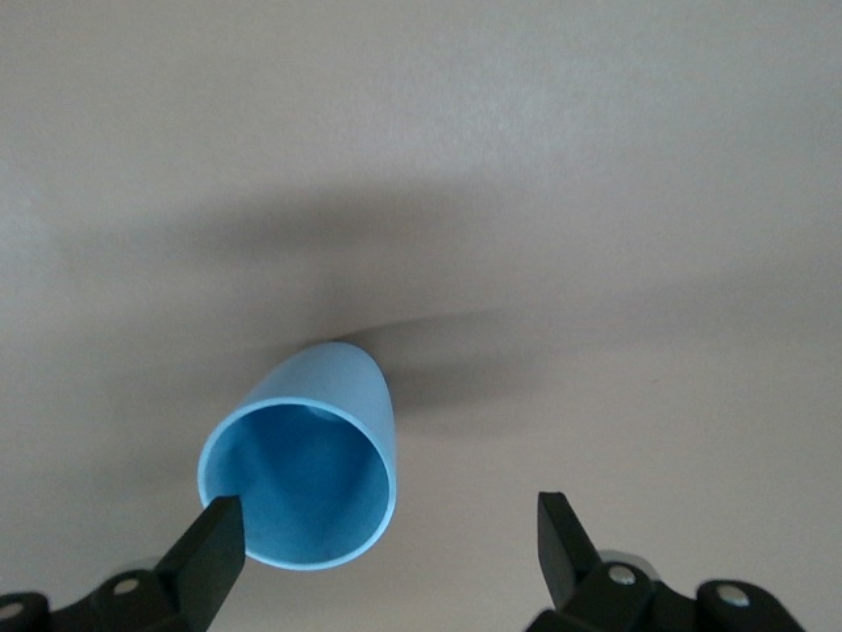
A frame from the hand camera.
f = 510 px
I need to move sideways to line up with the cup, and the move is 5.4 centimeters left.
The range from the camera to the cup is 27.5 centimeters.
